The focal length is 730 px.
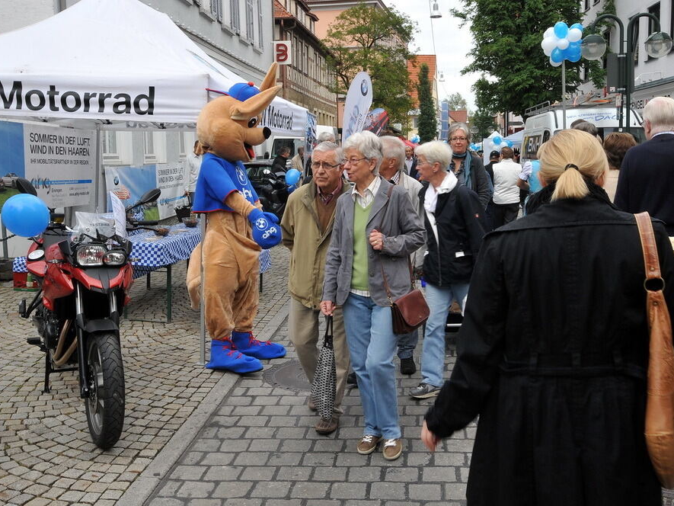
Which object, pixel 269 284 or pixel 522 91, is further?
pixel 522 91

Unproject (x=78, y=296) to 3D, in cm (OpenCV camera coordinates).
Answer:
(-169, 29, 476)

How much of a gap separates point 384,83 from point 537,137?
27380 millimetres

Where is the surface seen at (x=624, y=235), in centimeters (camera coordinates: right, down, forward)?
(88, -5, 223)

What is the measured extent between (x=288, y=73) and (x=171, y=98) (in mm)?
39083

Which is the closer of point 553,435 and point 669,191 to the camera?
point 553,435

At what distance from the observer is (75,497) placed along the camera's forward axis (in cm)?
389

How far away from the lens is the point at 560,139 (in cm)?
242

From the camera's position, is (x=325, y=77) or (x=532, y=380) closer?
(x=532, y=380)

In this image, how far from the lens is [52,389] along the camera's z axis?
5.71 meters

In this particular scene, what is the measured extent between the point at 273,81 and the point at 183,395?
287 cm

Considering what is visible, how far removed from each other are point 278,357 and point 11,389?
2.22 metres

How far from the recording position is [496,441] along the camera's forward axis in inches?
91.3

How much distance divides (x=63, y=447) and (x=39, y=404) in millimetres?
901

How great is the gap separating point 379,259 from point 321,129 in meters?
22.1

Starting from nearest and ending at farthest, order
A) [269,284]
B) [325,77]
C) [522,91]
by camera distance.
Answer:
[269,284]
[522,91]
[325,77]

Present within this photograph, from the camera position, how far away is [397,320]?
168 inches

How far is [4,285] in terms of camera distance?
9930mm

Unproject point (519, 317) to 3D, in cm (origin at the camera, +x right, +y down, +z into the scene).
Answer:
(57, 20, 229)

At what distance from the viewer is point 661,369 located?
2.16 metres

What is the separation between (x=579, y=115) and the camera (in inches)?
720

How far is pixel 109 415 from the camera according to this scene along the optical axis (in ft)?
14.2

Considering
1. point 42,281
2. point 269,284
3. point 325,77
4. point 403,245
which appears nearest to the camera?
point 403,245
